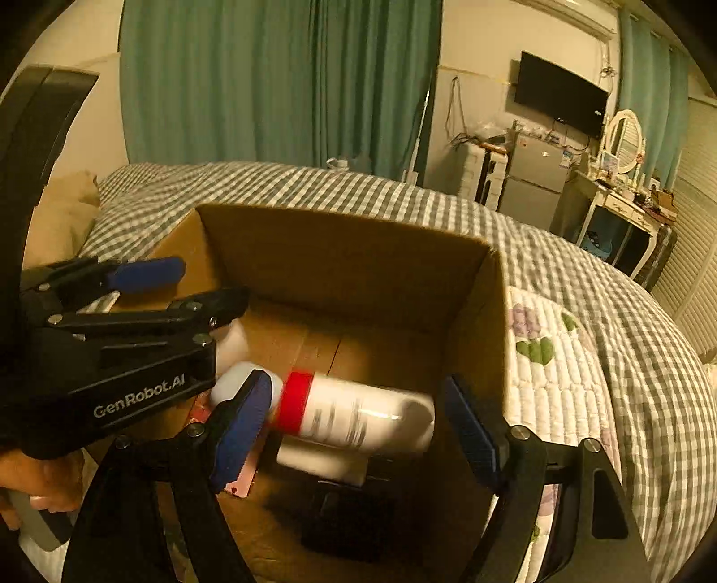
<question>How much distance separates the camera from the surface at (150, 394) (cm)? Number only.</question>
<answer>6.2</answer>
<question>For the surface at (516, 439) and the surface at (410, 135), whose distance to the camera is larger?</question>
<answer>surface at (410, 135)</answer>
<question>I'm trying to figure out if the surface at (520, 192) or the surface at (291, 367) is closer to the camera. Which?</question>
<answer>surface at (291, 367)</answer>
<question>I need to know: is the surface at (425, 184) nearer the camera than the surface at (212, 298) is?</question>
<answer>no</answer>
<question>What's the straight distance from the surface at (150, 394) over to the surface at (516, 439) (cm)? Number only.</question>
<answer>10.9</answer>
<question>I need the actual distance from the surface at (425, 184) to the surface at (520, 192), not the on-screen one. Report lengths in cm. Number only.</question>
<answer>75.6</answer>
